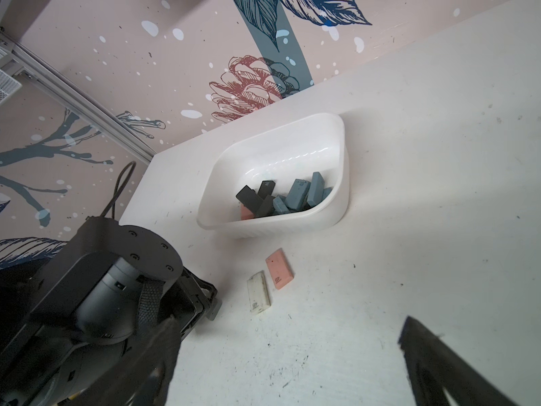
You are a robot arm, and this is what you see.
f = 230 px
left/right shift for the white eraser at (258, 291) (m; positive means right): -0.043
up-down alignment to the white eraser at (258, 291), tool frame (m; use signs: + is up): -0.150
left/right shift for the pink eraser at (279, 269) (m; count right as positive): -0.014
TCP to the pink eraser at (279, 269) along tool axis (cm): 17.3
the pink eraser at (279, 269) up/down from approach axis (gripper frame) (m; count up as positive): -0.125
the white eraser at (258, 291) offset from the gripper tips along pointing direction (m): 0.159
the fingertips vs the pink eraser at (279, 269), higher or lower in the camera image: lower
